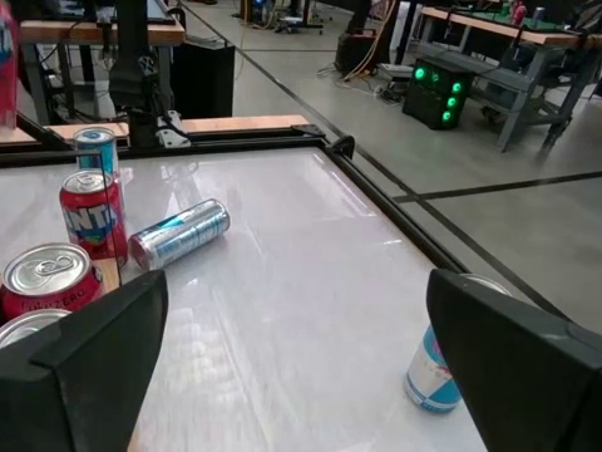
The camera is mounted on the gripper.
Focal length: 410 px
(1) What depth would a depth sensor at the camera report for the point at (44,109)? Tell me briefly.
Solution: Around 202.1 cm.
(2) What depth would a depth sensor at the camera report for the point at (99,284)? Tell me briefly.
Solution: Somewhere near 28.3 cm.
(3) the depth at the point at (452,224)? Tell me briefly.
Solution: It's roughly 251.4 cm from the lens.
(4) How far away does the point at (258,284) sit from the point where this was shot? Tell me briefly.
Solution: The camera is 51.9 cm from the point at (258,284).
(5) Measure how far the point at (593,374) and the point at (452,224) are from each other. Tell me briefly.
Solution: I'd say 258.9 cm.
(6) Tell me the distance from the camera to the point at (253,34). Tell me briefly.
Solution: It's 618.7 cm away.
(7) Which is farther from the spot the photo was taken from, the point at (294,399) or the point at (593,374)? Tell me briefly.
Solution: The point at (294,399) is farther.
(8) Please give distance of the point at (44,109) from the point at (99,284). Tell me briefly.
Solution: ~221.7 cm
